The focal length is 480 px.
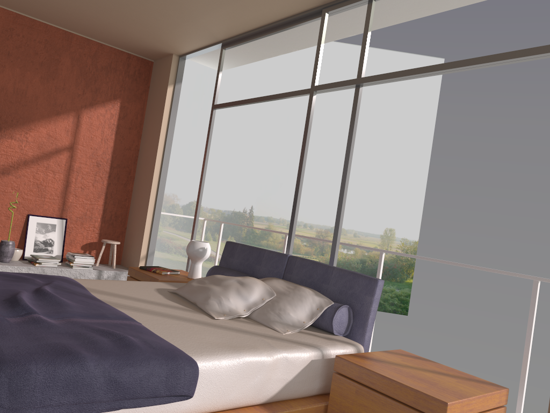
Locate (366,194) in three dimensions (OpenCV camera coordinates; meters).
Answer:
(4.43, -0.56, 23.18)

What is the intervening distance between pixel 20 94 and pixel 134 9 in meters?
1.85

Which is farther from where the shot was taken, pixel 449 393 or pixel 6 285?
pixel 6 285

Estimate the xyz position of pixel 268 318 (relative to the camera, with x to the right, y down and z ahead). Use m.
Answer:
(-0.04, 0.67, 2.84)

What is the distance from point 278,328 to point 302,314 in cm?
19

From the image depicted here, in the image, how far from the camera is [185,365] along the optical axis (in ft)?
6.38

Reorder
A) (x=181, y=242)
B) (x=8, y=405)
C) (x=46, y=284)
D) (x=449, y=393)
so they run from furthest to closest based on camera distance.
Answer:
(x=181, y=242) > (x=46, y=284) > (x=449, y=393) > (x=8, y=405)

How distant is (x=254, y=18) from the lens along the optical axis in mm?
4757

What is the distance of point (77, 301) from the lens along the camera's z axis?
2.58 metres

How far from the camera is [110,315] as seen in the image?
242 cm

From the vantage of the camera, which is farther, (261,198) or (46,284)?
(261,198)

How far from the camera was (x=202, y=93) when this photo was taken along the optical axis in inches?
916

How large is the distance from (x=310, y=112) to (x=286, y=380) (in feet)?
8.27

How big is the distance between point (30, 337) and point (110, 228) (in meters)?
4.81

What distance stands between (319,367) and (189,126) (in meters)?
21.7

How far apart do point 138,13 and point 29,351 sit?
429cm

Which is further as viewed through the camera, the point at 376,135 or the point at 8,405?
the point at 376,135

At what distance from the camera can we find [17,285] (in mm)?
2737

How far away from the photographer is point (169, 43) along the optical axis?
5881 millimetres

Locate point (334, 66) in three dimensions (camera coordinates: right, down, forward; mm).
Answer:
(2911, -6836, 23363)

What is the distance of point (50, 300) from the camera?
2.44 meters

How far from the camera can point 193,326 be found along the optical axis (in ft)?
8.36

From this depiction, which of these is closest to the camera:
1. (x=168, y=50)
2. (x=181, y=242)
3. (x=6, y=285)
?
(x=6, y=285)
